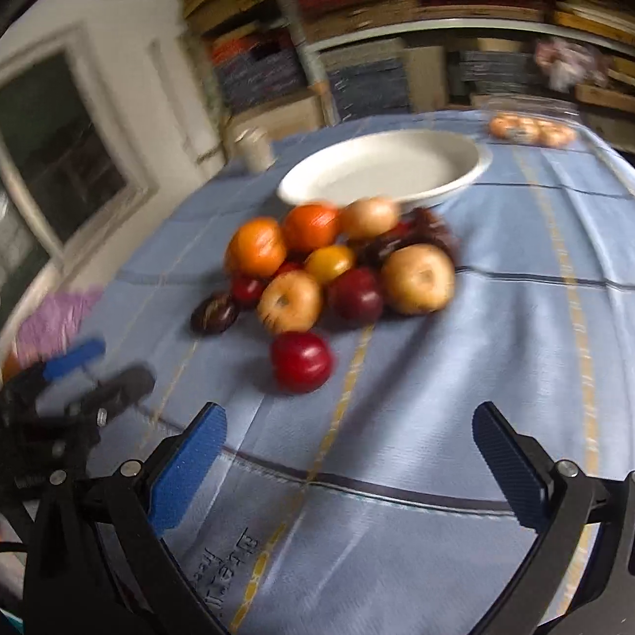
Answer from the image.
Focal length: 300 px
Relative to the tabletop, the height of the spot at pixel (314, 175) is 2.3 centimeters.
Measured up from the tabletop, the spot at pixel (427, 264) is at 3.3 centimeters.
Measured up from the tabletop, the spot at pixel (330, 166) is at 2.2 centimeters.
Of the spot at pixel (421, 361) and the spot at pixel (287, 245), the spot at pixel (421, 361) is lower.
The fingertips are 5.0 centimeters off the tabletop.
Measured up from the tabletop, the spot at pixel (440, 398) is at 0.0 centimeters.
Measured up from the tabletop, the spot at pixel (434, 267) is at 3.1 centimeters.
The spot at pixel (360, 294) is 2.8 centimeters above the tabletop.
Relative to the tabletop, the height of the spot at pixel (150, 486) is 11.3 centimeters.
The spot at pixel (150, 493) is 11.3 centimeters above the tabletop.
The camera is 16.8 centimeters above the tabletop.
